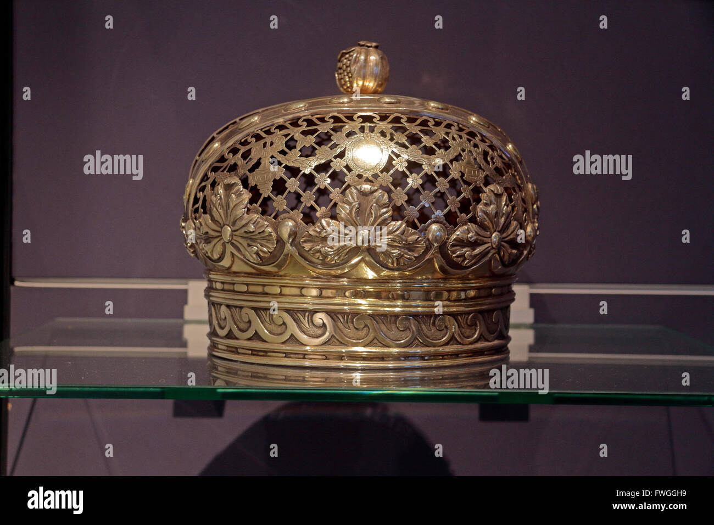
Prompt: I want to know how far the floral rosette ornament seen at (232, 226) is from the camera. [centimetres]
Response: Estimated at 61.6 centimetres.

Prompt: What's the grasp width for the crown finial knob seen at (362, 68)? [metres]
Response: Somewhere near 0.033 metres.

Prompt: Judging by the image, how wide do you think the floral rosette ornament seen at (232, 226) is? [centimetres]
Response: Around 5.0 centimetres, I'd say.

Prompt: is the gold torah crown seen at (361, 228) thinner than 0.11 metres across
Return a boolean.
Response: false

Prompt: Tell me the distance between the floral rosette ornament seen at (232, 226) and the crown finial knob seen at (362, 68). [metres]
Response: Close to 0.139 metres.

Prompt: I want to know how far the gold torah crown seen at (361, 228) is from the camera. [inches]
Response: Estimated at 23.4 inches.

